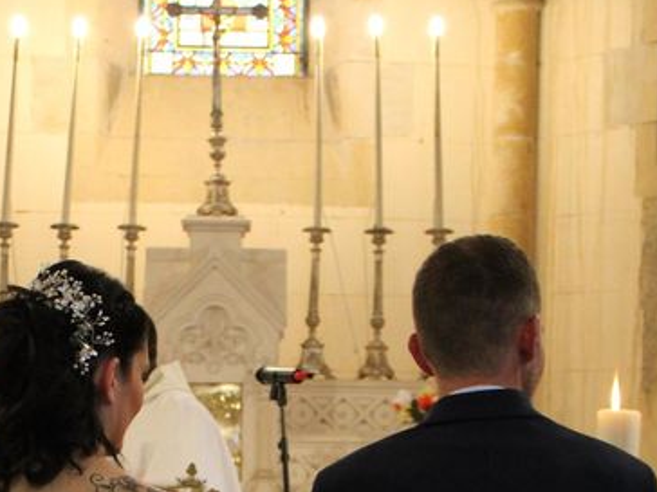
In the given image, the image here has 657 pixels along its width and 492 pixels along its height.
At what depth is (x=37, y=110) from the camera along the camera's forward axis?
9.06 m

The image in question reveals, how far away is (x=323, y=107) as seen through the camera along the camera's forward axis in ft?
30.8

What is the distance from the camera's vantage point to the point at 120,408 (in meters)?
2.74

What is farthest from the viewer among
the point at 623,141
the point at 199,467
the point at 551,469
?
the point at 623,141

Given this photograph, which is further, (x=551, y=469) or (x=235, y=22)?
(x=235, y=22)

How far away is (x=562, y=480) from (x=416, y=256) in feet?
22.0

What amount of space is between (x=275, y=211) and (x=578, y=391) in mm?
1576

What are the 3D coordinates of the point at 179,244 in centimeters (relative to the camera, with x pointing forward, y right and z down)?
(905, -66, -1)

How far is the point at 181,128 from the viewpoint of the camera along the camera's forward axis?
9.25m

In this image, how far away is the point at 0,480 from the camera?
2641mm

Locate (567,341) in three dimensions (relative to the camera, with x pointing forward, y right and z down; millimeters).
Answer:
(8808, 1021, 409)

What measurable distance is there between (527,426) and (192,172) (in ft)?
22.5

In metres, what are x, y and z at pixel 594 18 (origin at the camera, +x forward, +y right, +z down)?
(8.86, 1.14, -0.98)

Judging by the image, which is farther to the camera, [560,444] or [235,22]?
[235,22]

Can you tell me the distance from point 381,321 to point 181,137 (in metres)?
1.89

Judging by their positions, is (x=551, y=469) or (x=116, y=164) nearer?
(x=551, y=469)

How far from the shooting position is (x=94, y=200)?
9.06 meters

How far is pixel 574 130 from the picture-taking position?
8.91 m

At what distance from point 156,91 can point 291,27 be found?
2.43 feet

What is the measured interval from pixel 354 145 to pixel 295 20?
77cm

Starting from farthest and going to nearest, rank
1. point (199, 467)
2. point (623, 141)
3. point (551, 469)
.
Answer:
point (623, 141)
point (199, 467)
point (551, 469)

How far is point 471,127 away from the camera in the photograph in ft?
30.1

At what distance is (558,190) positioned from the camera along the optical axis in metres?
8.92
